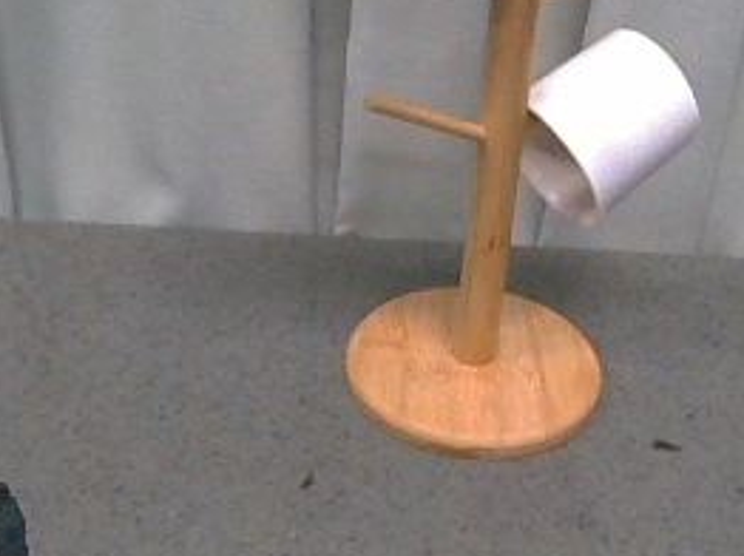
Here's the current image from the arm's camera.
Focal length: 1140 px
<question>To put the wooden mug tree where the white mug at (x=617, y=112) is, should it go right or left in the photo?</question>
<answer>right</answer>
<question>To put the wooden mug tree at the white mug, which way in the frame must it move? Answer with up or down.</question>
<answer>up</answer>
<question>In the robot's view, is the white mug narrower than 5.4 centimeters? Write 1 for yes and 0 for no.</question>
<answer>0</answer>
